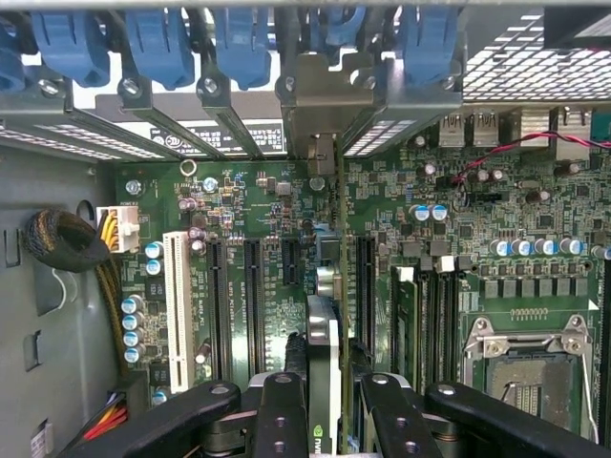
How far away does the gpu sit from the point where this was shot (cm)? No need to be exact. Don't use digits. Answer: Thirteen centimetres.
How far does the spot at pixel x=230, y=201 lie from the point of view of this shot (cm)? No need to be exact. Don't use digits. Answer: Twenty-one centimetres.
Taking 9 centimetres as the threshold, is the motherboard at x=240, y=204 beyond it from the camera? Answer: Yes.
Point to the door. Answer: Not visible.
